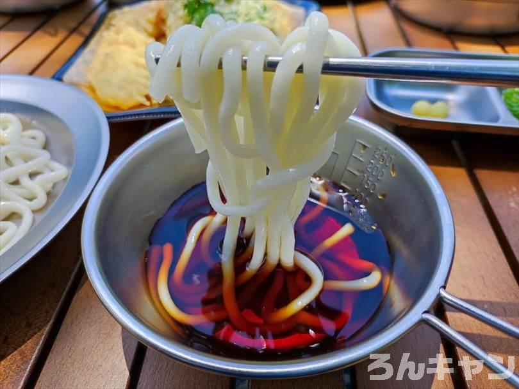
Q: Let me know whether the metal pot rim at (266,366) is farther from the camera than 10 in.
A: No.
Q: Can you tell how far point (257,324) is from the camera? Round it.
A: 9 in.
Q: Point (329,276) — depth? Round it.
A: 9 in.
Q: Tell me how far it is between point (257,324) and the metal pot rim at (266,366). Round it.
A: 2 in.
